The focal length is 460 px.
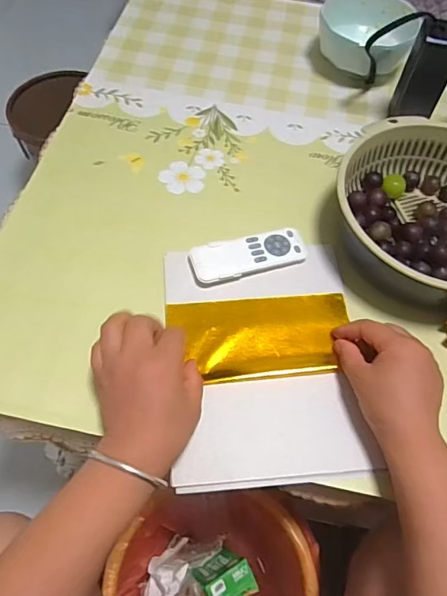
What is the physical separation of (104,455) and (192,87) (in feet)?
1.71

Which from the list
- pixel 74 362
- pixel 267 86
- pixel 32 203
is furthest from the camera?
pixel 267 86

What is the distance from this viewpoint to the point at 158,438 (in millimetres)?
369

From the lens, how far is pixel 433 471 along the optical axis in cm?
36.1

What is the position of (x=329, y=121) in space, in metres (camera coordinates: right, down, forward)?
(0.148, -0.247, 0.642)

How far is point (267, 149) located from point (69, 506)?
1.546ft

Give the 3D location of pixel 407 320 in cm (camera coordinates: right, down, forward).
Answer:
(19.9, 2.4, 49.9)

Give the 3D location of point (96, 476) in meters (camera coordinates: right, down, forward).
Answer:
(-0.097, 0.137, 0.358)

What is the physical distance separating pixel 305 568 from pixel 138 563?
0.707 ft

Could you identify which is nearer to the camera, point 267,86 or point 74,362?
point 74,362

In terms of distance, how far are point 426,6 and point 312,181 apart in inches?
33.05

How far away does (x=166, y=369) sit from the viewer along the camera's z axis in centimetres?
38.4

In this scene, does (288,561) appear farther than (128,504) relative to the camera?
Yes

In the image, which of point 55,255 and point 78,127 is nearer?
point 55,255

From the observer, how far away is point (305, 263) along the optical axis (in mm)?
515

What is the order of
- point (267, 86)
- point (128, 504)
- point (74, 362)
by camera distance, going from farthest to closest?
point (267, 86)
point (74, 362)
point (128, 504)

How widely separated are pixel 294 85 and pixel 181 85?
0.546 ft

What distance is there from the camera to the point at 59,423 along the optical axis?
45.4 cm

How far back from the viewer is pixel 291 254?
0.51m

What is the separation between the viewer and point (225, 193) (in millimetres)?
572

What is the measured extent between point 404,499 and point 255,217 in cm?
33.9

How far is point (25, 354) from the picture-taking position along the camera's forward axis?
0.46 m

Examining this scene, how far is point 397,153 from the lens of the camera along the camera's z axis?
561 mm
